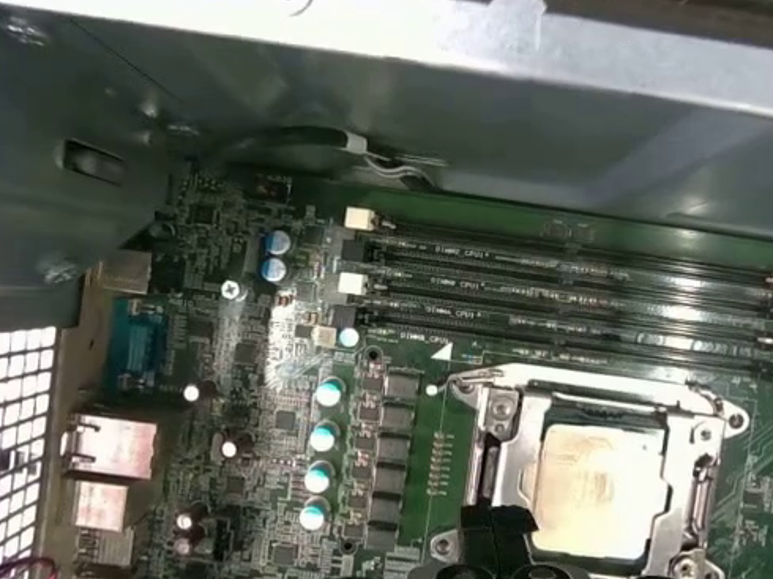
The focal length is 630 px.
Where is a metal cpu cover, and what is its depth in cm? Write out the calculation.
Position in the image: (608, 456)
Edges: (471, 464), (710, 498)
Size in the image = sqrt((710 - 471)**2 + (498 - 464)**2) = 241 px
True size ~ 8.1 cm
Distance = focal length * true size / size in the image = 630 * 8.1 / 241 = 21.2 cm
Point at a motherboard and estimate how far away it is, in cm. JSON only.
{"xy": [358, 362], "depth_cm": 21.1}
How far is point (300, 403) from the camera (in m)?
0.21
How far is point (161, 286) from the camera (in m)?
0.20
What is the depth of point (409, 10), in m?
0.06
